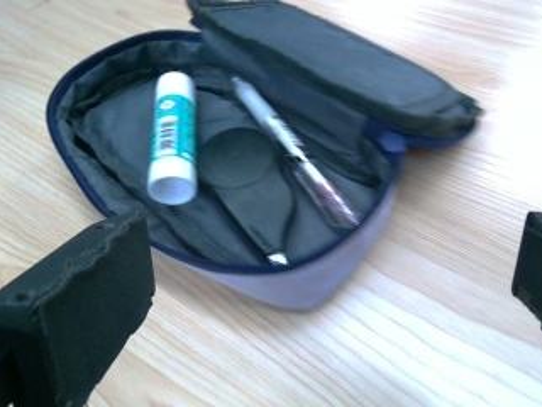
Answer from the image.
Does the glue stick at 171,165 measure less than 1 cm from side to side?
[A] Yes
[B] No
[B] No
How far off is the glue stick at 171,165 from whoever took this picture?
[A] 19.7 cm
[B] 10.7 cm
[A] 19.7 cm
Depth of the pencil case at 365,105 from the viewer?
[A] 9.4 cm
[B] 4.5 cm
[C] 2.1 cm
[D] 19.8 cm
[D] 19.8 cm
